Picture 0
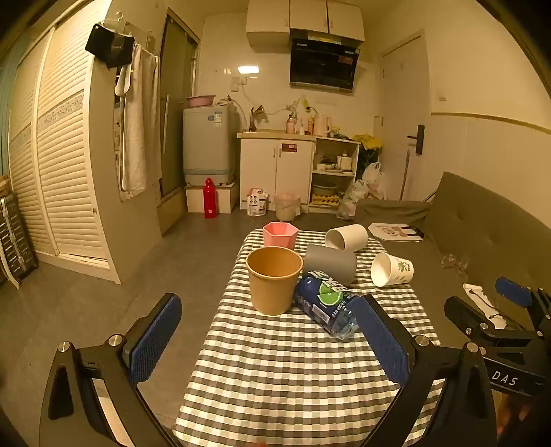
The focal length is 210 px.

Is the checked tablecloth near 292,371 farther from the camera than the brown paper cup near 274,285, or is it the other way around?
the brown paper cup
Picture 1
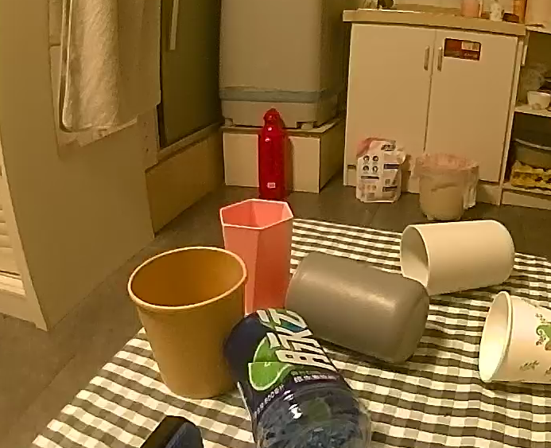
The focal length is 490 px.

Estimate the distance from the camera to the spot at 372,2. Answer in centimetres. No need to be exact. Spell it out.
two hundred twenty-two centimetres
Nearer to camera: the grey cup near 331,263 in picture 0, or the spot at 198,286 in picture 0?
the grey cup near 331,263 in picture 0
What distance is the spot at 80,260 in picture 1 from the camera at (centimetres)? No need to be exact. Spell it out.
one hundred forty-six centimetres
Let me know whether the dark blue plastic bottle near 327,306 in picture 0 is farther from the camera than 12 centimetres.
yep
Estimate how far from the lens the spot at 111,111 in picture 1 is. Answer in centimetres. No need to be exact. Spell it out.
one hundred forty centimetres
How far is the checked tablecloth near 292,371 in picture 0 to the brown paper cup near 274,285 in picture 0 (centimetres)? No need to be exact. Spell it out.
thirteen centimetres
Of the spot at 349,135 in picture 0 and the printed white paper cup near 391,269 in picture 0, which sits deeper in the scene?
the spot at 349,135 in picture 0
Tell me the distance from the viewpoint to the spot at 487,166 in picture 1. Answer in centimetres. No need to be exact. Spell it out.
one hundred ninety-four centimetres
